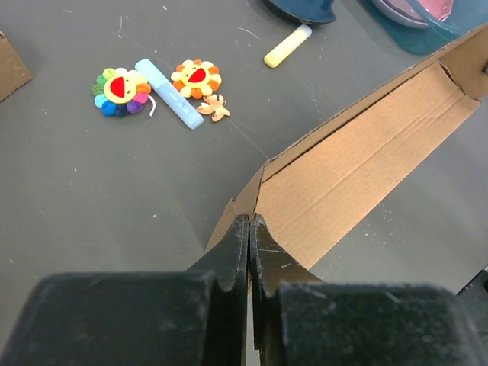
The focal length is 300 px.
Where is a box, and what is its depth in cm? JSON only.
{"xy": [313, 192], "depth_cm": 20.1}
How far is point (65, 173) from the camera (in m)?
0.34
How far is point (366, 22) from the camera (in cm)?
57.6
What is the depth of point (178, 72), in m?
0.41
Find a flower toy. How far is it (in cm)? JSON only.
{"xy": [120, 91], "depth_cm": 37.4}
